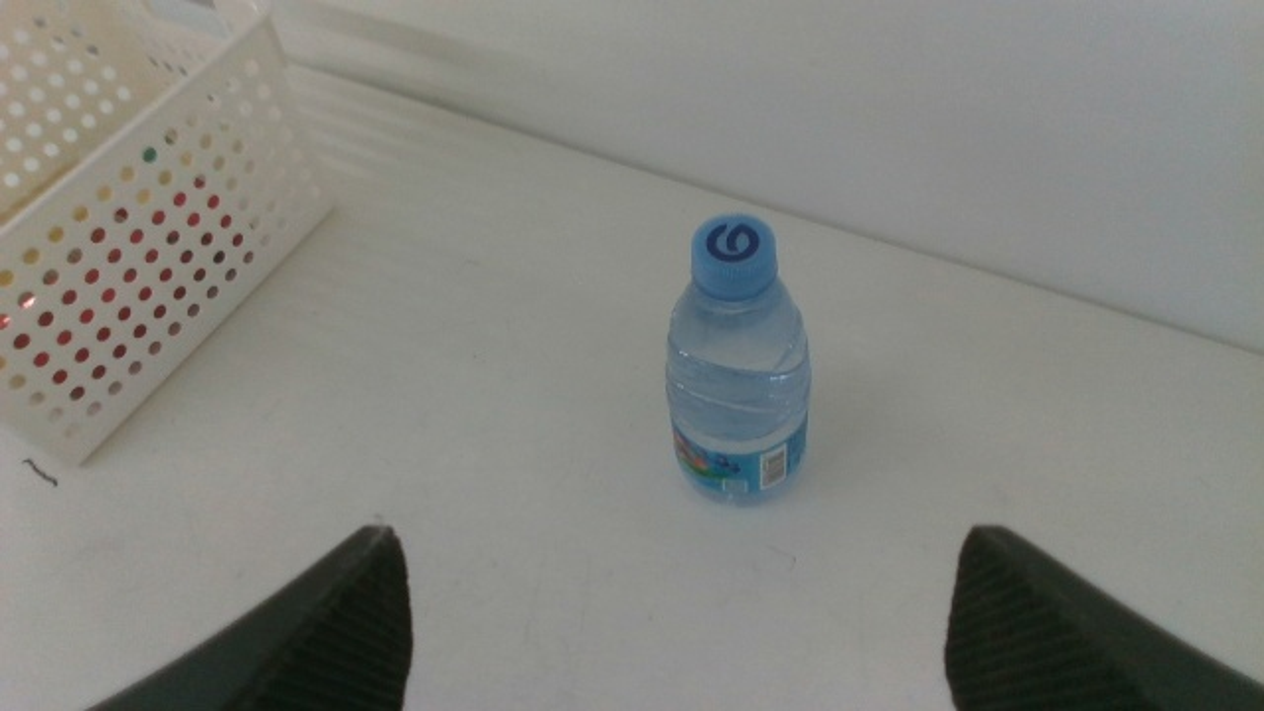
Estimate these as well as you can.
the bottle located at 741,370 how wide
About 2.3in across.

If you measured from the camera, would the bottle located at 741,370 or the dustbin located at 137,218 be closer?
the bottle

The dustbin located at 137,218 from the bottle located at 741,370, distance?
The distance is about 12.9in.

